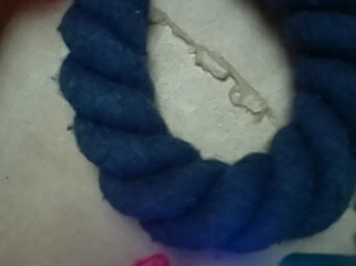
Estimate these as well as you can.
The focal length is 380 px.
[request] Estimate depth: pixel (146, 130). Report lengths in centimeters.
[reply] Approx. 6.8 cm
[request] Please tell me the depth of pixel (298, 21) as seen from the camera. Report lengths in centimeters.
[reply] Approx. 7.1 cm
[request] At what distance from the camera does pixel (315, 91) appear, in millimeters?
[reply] Approx. 71 mm
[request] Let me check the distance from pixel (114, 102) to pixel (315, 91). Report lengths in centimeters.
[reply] Approx. 3.6 cm
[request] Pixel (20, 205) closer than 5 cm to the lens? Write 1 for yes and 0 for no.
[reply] 0
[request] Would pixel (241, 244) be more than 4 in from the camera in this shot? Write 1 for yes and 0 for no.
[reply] 0
